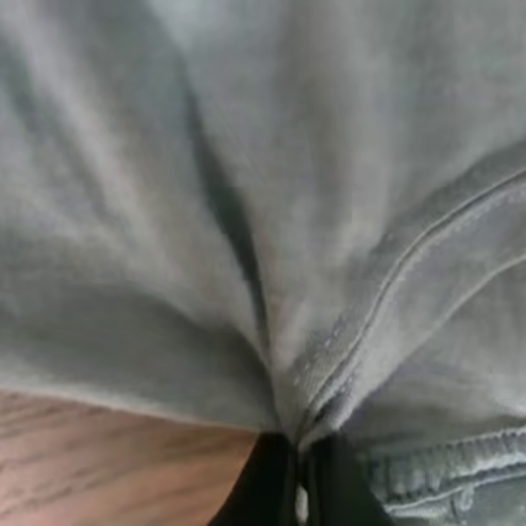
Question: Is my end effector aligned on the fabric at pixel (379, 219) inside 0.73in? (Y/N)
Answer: N

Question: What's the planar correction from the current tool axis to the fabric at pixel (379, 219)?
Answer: 0.6in right, 1.5in up

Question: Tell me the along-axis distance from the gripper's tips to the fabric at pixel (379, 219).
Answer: about 0.7in

